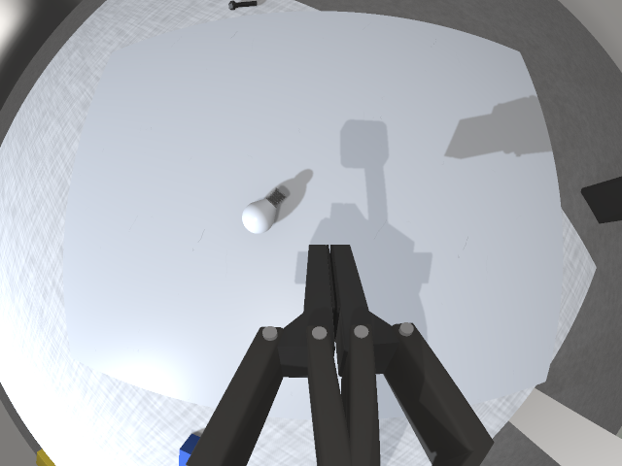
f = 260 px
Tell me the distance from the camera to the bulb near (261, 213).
19.4 centimetres.
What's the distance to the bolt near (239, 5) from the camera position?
23.5 centimetres.
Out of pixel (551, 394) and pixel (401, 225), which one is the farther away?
Pixel (551, 394).
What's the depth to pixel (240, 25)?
23.9 centimetres.
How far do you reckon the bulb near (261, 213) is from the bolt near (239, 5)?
28.5 centimetres.
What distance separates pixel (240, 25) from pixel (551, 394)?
230.3 centimetres.
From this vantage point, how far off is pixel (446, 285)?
20.8 centimetres.
